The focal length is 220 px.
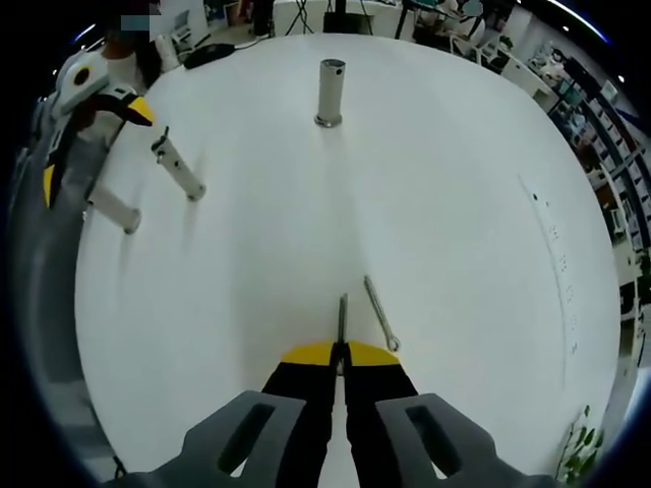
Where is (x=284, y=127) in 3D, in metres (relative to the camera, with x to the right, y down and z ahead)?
(-0.048, -0.114, 0.176)

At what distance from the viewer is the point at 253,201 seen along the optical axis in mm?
148

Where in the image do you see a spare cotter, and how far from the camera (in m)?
(378, 314), 0.131 m

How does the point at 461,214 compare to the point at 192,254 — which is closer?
the point at 192,254

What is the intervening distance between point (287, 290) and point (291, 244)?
30 millimetres

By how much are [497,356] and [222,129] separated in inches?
12.90

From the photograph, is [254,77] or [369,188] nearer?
[369,188]

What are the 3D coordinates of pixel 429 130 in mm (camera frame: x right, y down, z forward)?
(101, -128, 193)

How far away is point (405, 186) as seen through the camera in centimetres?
16.3

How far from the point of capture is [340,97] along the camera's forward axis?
0.487ft

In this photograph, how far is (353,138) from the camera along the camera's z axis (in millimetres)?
176

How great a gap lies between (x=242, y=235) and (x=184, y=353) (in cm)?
9.5

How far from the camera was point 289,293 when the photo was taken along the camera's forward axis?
0.427ft

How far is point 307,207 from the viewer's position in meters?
0.15

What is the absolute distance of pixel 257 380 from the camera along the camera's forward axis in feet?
0.36

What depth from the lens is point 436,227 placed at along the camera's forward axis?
154mm

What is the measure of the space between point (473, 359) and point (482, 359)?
0.01 meters

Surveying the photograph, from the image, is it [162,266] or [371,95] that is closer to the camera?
[162,266]
